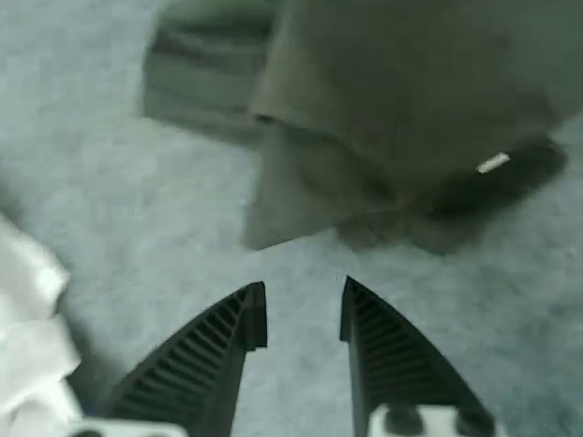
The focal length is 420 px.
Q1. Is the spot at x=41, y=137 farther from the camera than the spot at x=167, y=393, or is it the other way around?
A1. That's the spot at x=41, y=137.

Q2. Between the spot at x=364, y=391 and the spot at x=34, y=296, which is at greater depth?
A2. The spot at x=34, y=296 is further.

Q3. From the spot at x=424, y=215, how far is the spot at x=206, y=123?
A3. Estimated: 0.132m.

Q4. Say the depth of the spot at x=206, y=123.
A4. The depth is 0.244m.

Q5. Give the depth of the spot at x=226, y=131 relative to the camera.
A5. 0.242m or so.

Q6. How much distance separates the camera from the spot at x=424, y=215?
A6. About 0.218m.

